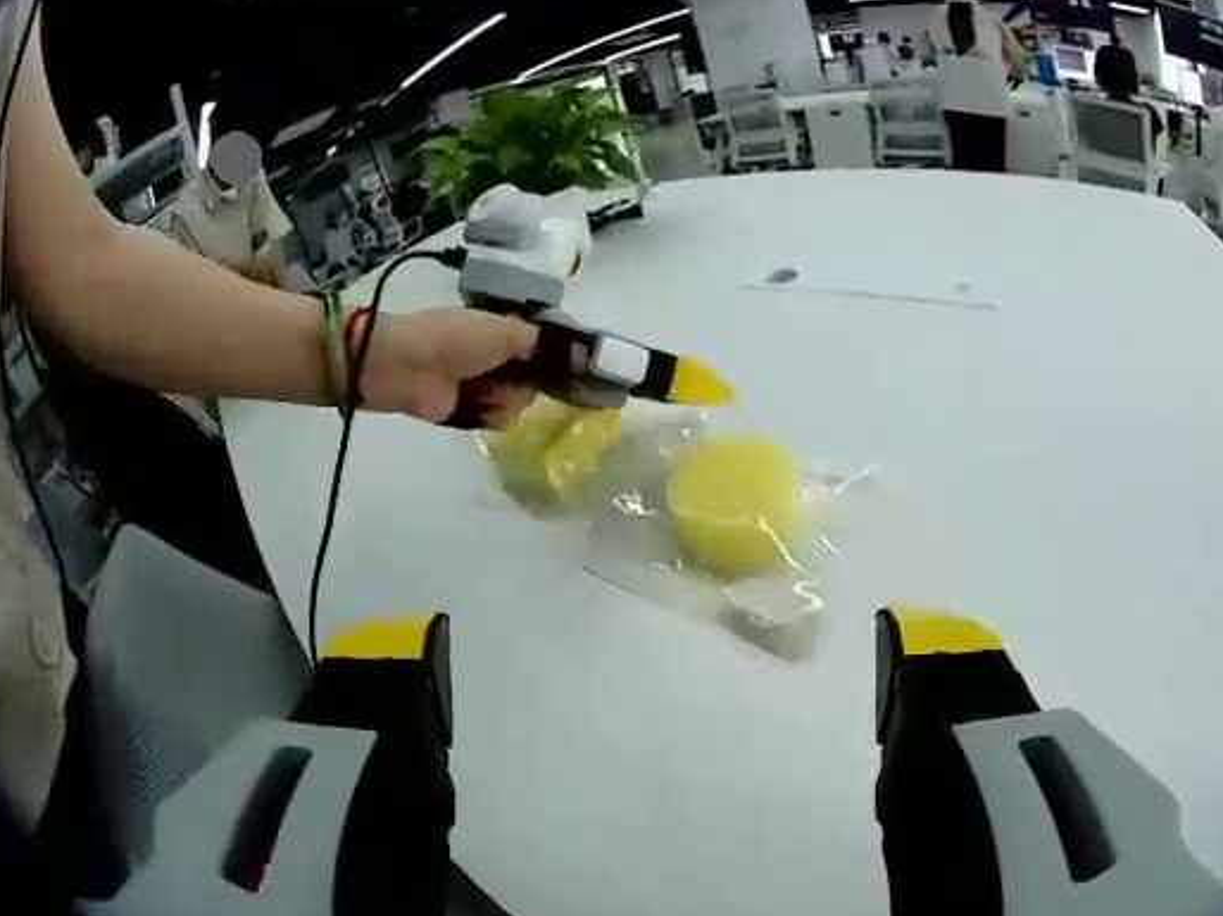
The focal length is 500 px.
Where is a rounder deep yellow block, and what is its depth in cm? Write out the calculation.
Pixel: (736, 491)
Opposite edges: (671, 515), (798, 497)
Size in pixels = √((798 - 671)² + (515 - 497)²) = 128 px
Physical size ≈ 6.9 cm
Depth = focal length · physical size / size in pixels = 500 · 6.9 / 128 = 27.0 cm
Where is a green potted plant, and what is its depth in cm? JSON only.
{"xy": [541, 143], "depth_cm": 70.9}
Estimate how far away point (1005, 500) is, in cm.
24.5
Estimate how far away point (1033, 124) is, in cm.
189.6
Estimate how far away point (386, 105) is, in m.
4.520
